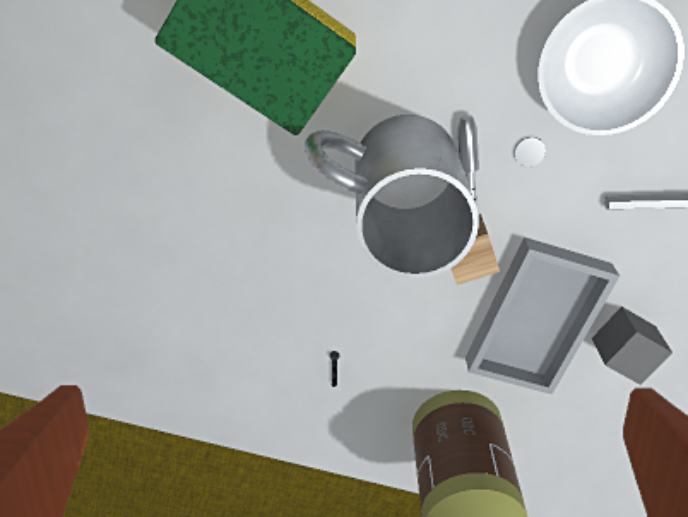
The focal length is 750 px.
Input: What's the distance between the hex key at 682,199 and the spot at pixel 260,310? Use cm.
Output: 29.1
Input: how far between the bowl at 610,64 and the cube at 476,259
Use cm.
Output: 14.2
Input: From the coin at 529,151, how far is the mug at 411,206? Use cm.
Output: 8.2
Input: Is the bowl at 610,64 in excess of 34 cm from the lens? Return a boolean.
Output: true
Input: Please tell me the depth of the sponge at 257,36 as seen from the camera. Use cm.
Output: 40.5
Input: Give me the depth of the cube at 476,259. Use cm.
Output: 48.2
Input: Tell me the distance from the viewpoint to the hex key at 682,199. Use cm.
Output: 48.4
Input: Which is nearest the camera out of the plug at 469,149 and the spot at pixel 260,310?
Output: plug at 469,149
